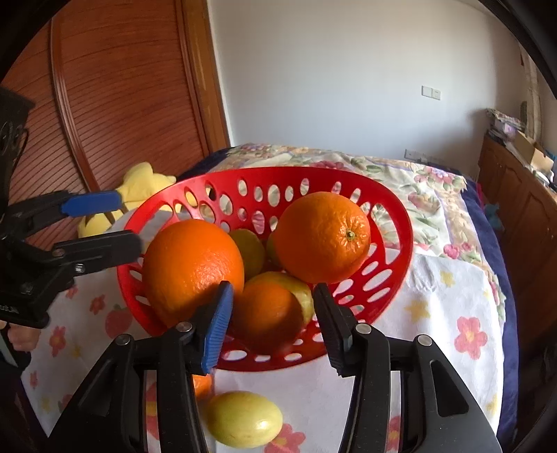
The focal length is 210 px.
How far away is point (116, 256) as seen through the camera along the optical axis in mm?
90

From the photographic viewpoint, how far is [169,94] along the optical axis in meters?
0.795

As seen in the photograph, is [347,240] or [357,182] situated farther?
[357,182]

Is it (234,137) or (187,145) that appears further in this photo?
(234,137)

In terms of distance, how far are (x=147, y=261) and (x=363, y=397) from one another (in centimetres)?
13.4

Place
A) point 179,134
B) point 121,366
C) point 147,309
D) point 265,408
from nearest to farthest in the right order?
point 121,366 < point 265,408 < point 147,309 < point 179,134

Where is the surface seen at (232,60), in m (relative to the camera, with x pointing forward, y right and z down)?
(1.551, -0.392, -1.636)

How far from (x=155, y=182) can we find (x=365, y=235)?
655 mm

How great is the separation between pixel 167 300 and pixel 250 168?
19.3 centimetres

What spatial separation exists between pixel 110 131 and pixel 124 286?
2.719ft

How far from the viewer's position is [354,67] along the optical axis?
4.070ft

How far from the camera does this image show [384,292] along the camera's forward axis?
113 mm

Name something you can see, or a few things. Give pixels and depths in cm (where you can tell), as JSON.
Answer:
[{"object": "red perforated basket", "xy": [390, 209], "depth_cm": 16.0}, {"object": "wooden sliding door", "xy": [115, 87], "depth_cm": 53.0}, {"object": "yellow fruit", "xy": [243, 418]}, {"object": "yellow plush toy", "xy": [146, 181], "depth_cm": 57.4}]

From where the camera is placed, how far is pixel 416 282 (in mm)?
202

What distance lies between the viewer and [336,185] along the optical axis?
9.05 inches

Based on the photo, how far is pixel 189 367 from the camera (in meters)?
0.061

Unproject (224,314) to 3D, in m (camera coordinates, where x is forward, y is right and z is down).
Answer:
(0.094, -0.023, 0.040)

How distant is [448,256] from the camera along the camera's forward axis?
507mm
